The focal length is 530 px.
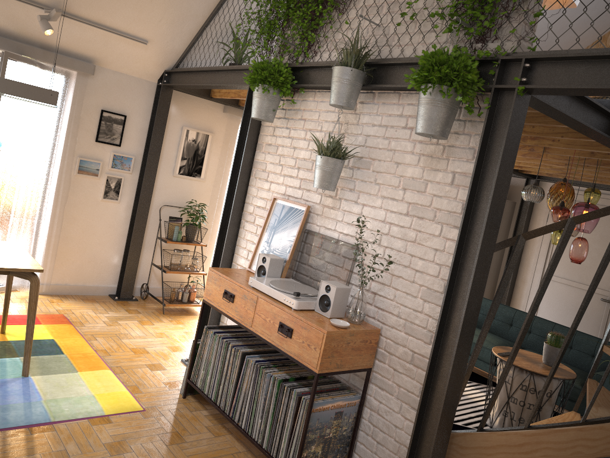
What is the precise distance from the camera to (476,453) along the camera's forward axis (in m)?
2.65

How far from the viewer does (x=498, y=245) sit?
2.79 m

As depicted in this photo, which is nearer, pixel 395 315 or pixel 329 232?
pixel 395 315

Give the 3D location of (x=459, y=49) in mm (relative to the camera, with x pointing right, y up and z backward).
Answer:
(794, 807, -2711)

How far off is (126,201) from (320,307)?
134 inches

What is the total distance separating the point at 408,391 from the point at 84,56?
433 centimetres

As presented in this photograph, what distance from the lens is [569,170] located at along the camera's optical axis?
575cm

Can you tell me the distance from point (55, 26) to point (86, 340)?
2805 mm

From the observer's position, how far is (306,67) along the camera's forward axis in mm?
3795

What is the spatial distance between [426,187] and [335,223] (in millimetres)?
741

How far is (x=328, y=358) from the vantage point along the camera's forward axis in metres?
2.80

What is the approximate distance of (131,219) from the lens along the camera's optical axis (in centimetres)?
575

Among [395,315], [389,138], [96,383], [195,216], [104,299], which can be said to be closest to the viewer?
[395,315]

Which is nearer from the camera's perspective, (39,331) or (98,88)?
(39,331)

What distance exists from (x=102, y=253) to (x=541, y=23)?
5.77 metres

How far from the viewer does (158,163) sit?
5699 millimetres

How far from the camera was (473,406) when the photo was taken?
4821mm

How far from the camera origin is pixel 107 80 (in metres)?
5.38

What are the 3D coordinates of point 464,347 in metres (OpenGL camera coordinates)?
(0.79, -0.70, -2.62)

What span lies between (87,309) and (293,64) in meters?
3.17

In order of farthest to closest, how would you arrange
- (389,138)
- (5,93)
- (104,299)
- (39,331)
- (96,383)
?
(104,299) → (39,331) → (96,383) → (5,93) → (389,138)

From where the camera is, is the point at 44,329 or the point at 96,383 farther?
the point at 44,329

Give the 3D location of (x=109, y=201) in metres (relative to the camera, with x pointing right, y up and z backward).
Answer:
(-2.07, 0.06, -5.60)
